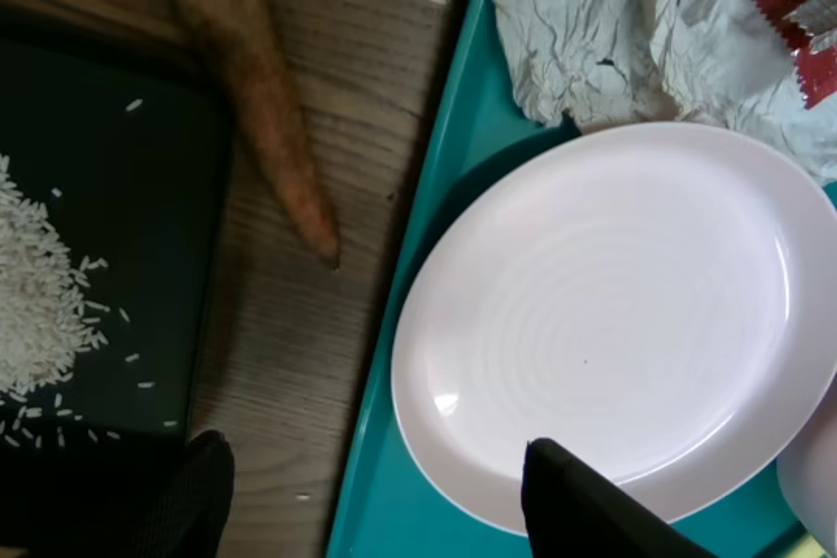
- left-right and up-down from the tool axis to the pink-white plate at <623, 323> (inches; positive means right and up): 4.1, -1.5
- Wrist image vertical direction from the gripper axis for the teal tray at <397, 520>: down
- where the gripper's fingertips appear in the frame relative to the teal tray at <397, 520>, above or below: above
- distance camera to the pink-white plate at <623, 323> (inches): 8.4
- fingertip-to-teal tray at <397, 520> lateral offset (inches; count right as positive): 0.4
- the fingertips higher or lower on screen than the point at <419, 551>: higher
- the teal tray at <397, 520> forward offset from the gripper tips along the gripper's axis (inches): 4.0
